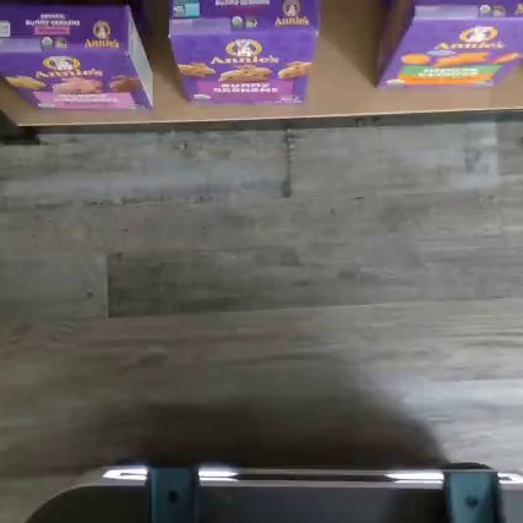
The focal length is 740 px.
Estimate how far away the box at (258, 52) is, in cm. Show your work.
Actual span ≈ 13.7 cm
Endpoints: (173, 52), (314, 52)
Span in the image = 314 - 173 = 141 px
Depth = focal length · actual span / span in the image = 740 · 13.7 / 141 = 71.9 cm
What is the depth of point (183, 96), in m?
0.887
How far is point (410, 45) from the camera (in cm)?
74.7
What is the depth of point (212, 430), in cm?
93.3
